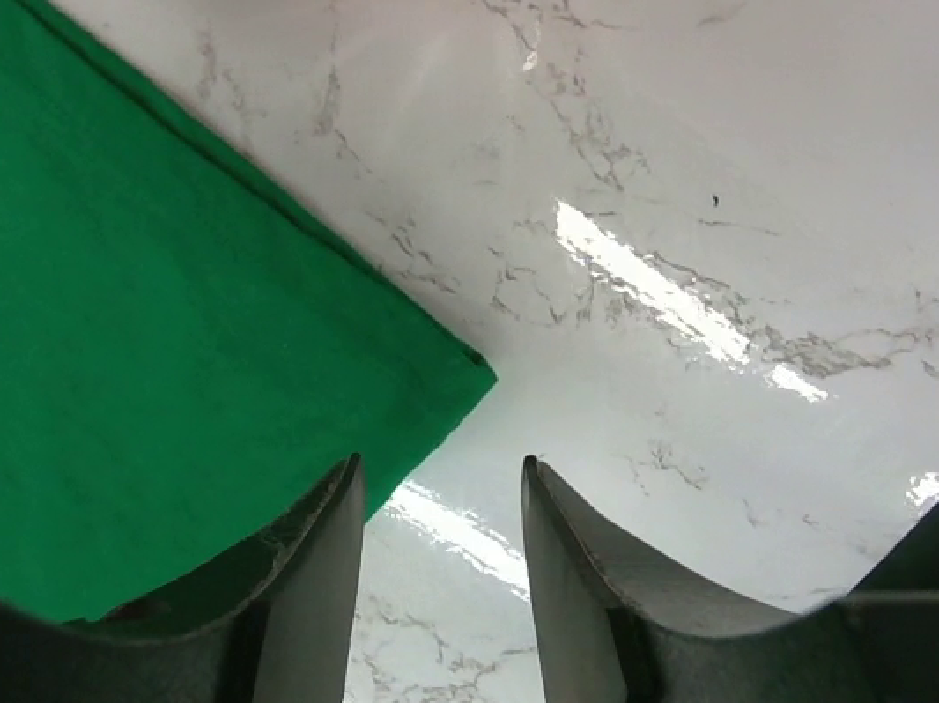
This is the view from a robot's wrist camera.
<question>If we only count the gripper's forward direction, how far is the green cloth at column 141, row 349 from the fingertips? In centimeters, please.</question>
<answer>5.6 cm.</answer>
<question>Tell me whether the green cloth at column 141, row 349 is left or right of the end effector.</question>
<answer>Left.</answer>
